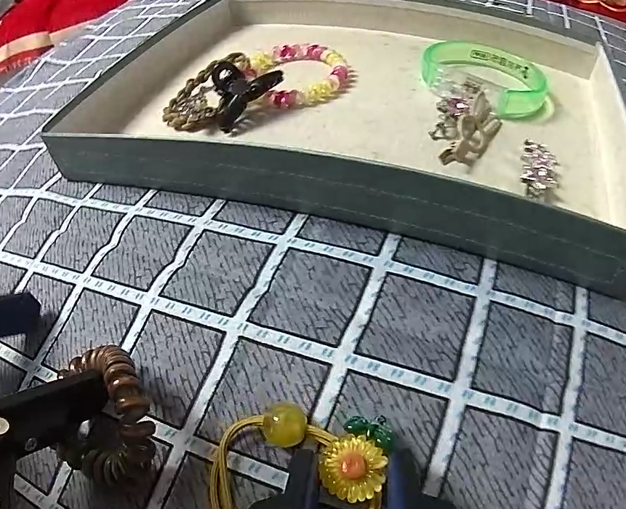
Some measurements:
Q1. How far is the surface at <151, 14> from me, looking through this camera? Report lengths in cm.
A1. 41.3 cm.

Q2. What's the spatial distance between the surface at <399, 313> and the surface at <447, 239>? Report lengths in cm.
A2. 3.7 cm.

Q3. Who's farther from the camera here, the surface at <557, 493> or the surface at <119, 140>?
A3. The surface at <119, 140>.

